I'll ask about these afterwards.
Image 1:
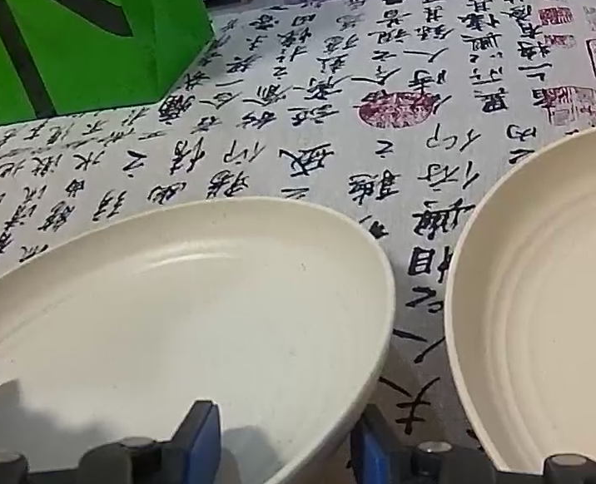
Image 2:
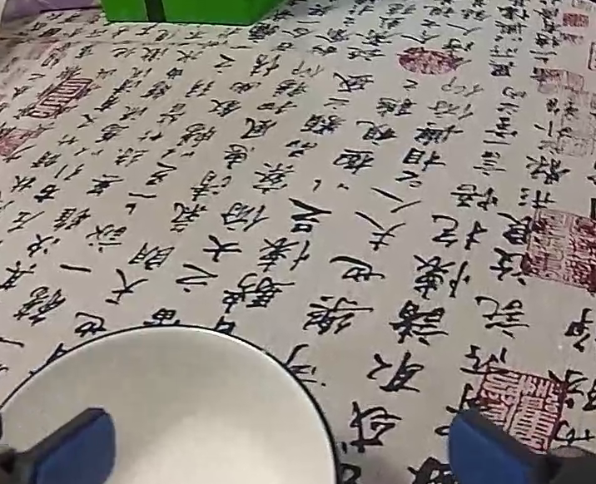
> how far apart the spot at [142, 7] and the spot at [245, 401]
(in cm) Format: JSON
{"answer_cm": 47.6}
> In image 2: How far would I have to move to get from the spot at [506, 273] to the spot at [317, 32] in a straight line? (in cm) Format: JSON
{"answer_cm": 28.6}
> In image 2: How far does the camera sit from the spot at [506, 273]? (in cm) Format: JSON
{"answer_cm": 27.6}
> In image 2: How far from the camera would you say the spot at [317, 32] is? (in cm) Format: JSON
{"answer_cm": 48.1}
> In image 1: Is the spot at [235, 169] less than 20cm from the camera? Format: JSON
{"answer": false}
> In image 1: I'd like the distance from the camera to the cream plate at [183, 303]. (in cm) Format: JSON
{"answer_cm": 21.7}
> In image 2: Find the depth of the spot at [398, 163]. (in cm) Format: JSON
{"answer_cm": 34.3}
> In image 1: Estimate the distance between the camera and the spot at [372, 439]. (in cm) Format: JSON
{"answer_cm": 11.2}
